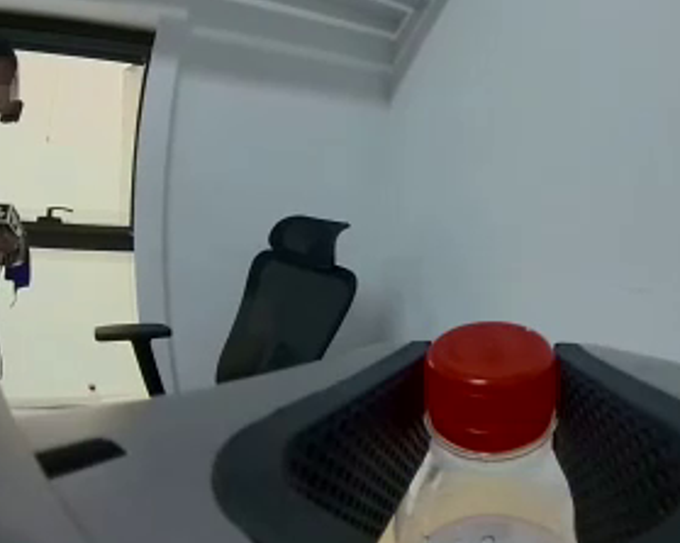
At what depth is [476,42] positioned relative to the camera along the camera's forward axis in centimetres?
99.8

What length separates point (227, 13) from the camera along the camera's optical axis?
132.2 cm

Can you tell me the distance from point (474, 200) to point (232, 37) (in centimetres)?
114.8

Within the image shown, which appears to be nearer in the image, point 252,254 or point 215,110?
point 215,110

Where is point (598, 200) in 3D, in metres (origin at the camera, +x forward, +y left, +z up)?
(0.676, -0.563, 0.133)

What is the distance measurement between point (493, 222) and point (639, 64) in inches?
24.06

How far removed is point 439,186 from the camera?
126.4 centimetres

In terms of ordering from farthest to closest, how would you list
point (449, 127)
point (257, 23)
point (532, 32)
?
1. point (257, 23)
2. point (449, 127)
3. point (532, 32)

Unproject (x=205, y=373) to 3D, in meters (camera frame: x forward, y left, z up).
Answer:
(1.680, 0.565, -0.430)

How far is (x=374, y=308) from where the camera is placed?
1.816 metres

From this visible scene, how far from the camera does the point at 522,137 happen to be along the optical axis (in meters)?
0.868

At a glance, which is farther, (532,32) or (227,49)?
(227,49)

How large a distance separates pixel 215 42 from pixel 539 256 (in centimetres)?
142.0

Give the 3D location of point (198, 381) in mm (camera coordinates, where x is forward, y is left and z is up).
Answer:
(1678, 598, -462)

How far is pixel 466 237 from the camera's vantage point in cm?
115.2

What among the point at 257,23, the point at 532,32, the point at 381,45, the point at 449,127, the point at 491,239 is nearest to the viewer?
the point at 532,32

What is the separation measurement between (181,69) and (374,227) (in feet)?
3.403

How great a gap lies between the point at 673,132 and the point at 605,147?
16.7cm

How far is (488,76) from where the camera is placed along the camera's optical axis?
3.164ft

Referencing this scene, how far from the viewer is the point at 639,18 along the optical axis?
473mm

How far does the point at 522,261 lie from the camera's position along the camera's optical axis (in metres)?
0.930

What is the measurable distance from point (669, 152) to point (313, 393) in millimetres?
781

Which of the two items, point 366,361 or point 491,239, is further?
point 491,239
